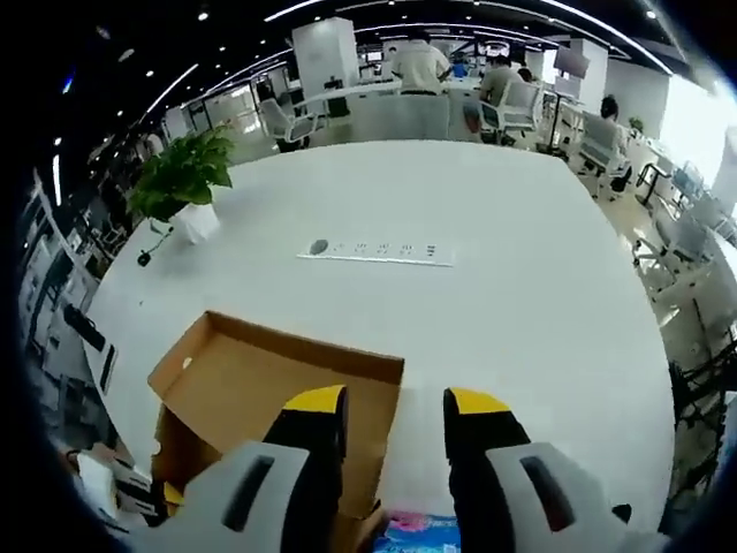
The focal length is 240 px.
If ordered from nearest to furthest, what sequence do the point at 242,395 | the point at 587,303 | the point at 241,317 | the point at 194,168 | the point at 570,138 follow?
the point at 242,395, the point at 587,303, the point at 241,317, the point at 194,168, the point at 570,138

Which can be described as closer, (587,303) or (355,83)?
(587,303)

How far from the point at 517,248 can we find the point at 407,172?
370mm

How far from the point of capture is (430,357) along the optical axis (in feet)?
0.975

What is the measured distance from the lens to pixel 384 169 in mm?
636

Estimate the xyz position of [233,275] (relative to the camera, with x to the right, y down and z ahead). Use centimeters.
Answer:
(-32.6, -1.3, 44.7)

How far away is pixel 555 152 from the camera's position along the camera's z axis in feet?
8.060

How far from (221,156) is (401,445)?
72.0 centimetres

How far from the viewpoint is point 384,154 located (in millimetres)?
712

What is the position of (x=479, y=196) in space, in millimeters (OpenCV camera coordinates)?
(216, -196, 507)

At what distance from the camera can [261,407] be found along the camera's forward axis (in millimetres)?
216

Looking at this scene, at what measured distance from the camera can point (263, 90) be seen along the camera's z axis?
145.23 inches

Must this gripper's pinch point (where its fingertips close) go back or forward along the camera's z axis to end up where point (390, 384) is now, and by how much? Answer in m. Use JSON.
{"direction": "forward", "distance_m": 0.126}

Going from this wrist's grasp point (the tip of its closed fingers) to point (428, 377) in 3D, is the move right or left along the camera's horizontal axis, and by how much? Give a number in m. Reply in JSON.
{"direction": "right", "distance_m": 0.042}

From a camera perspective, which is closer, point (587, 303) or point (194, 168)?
point (587, 303)

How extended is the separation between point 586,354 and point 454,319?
0.216m

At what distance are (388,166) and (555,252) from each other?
1.635 feet

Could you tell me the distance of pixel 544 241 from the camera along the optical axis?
0.397 meters

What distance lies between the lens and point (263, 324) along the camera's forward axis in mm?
361

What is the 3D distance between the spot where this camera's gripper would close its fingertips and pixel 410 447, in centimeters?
16.8

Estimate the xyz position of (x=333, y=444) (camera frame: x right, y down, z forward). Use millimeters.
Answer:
(-17, 52, 64)

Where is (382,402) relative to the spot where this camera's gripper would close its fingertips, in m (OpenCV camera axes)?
(-0.014, 0.074, 0.110)

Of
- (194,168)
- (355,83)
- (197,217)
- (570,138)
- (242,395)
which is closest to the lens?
(242,395)

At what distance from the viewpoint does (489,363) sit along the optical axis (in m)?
0.279

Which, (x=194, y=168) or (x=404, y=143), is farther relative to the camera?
(x=404, y=143)

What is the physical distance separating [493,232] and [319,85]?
5197 millimetres

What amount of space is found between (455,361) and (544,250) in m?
0.277
